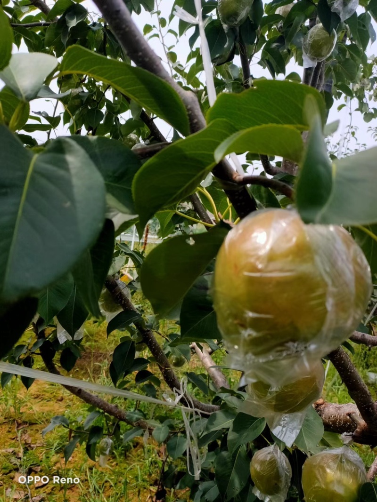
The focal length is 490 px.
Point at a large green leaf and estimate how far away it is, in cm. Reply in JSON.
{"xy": [129, 84], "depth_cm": 32.7}
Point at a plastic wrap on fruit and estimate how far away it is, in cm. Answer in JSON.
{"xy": [288, 289], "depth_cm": 28.4}
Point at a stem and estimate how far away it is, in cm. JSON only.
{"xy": [193, 219], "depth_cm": 44.3}
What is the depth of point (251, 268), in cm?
29.2
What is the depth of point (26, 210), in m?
0.281
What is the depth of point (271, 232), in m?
0.298
